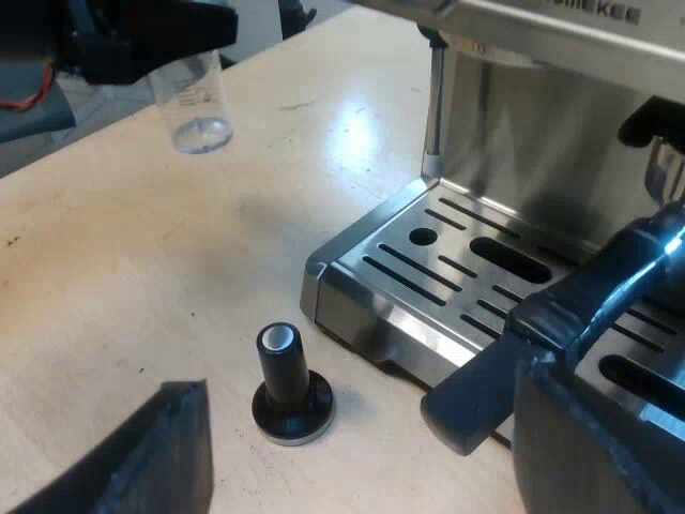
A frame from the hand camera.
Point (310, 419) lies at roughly 38.9 cm from the camera.
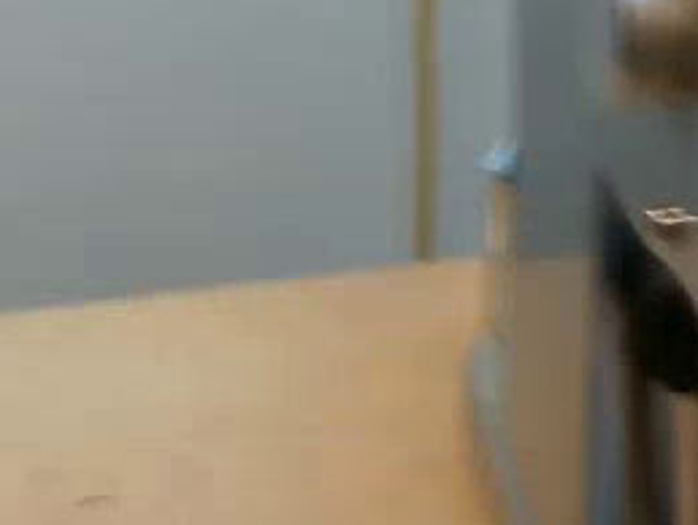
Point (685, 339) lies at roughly 41.2 cm from the camera.
